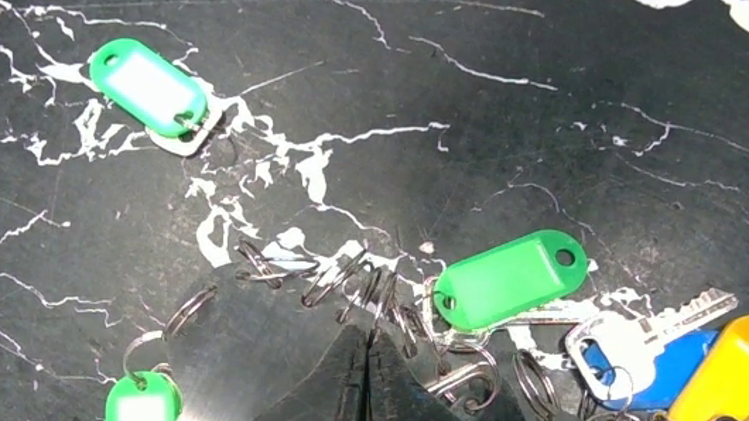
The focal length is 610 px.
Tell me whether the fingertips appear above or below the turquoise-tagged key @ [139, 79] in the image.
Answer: Below.
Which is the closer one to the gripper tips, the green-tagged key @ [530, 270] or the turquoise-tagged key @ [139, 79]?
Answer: The green-tagged key.
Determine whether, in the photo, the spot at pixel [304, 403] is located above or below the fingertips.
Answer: Below.
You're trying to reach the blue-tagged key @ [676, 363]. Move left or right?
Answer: Right.
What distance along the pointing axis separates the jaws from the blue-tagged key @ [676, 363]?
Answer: Approximately 1.1cm.
